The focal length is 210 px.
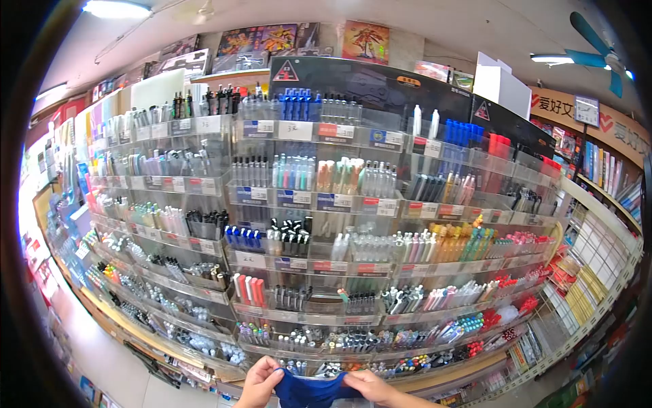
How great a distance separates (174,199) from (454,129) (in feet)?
1.868

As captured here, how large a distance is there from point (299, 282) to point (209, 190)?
0.773ft

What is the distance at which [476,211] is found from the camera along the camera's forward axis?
0.339m

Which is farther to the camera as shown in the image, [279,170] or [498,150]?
[498,150]

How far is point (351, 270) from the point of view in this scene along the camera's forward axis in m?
0.337

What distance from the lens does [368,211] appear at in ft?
1.096

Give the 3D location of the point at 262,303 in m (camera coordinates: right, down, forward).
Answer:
(-0.145, 0.187, 0.347)

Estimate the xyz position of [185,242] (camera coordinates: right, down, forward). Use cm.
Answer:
(-29.1, 7.2, 31.5)

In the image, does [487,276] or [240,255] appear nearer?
[240,255]

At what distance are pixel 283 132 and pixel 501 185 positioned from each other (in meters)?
0.495

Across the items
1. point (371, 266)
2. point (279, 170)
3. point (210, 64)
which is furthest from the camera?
point (210, 64)

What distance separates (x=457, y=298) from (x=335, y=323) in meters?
0.261

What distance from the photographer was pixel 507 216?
1.176 feet

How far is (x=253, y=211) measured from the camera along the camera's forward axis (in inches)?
13.64

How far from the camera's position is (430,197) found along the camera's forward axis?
0.334 metres

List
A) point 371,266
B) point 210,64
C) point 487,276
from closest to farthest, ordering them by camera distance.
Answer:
point 371,266, point 487,276, point 210,64

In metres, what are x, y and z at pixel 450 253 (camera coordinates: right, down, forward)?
(0.208, 0.090, 0.343)

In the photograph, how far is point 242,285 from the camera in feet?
1.087

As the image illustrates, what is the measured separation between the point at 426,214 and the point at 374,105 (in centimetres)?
21.8

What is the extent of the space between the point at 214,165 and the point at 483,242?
531 millimetres

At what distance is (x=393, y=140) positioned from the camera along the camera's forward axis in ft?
1.063

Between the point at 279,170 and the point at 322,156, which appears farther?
the point at 322,156

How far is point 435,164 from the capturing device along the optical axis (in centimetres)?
37.3
